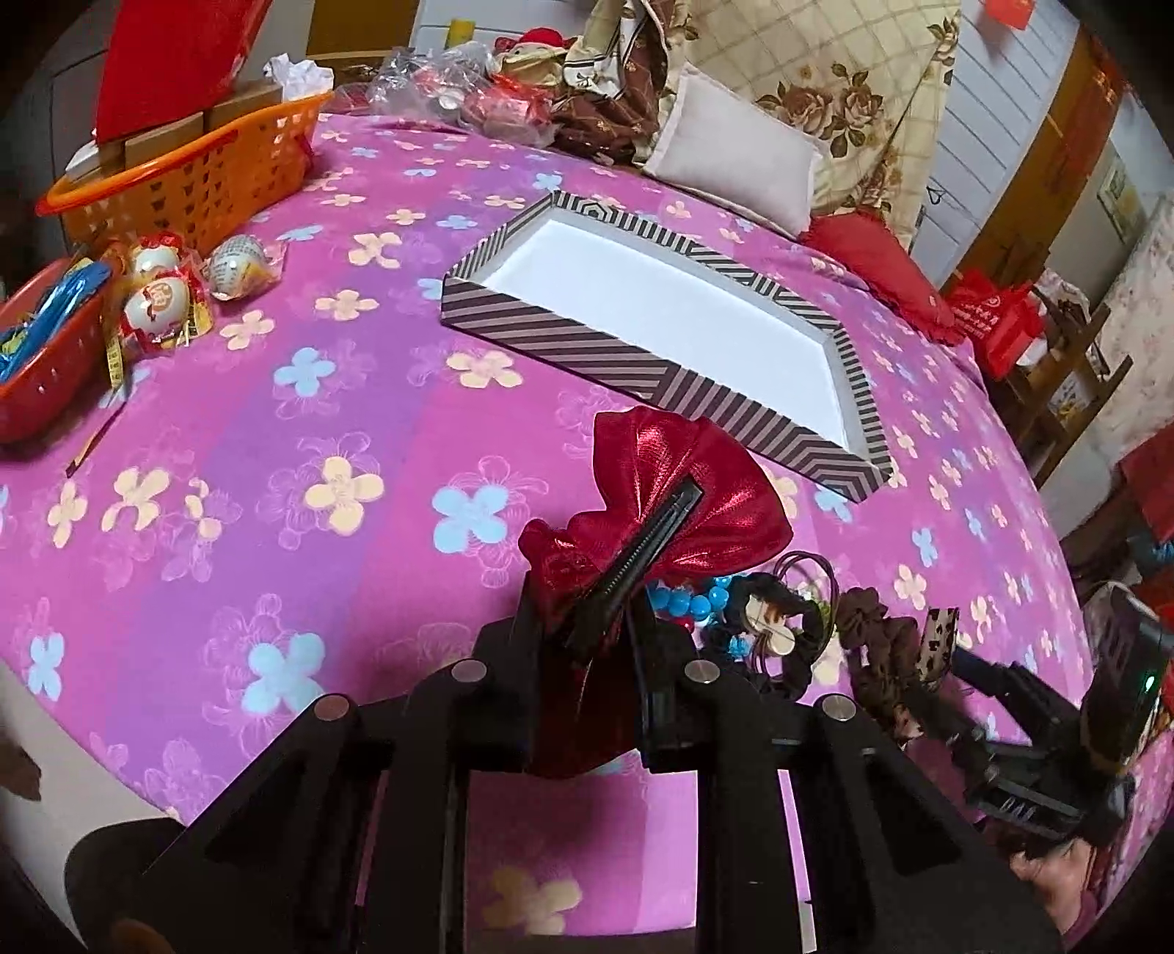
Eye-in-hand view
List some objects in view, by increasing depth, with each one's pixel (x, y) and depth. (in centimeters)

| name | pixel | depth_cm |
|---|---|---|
| plastic wrapped ball | [678, 604] | 18.5 |
| brown scrunchie | [883, 652] | 19.6 |
| red pillow | [859, 241] | 75.2 |
| white pillow | [714, 144] | 76.5 |

